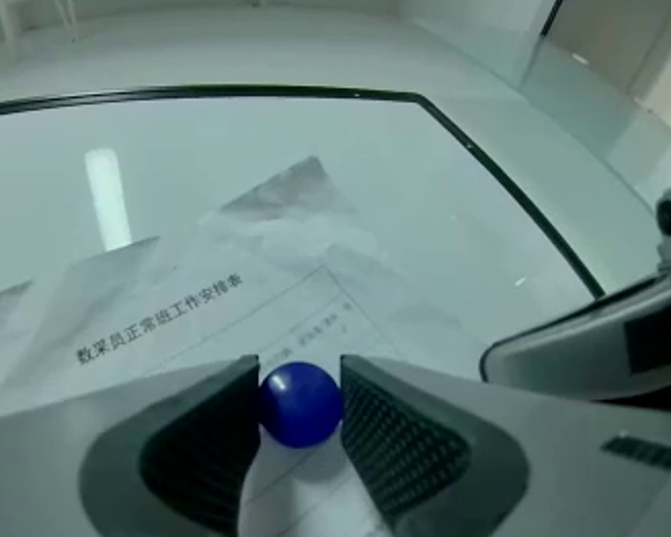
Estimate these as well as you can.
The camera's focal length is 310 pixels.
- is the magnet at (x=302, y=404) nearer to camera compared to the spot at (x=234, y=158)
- yes
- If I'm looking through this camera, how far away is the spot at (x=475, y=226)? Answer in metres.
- 0.243m
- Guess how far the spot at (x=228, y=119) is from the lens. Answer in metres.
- 0.237m
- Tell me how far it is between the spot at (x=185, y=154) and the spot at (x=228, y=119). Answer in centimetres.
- 6.3cm
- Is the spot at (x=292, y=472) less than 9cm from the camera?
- no
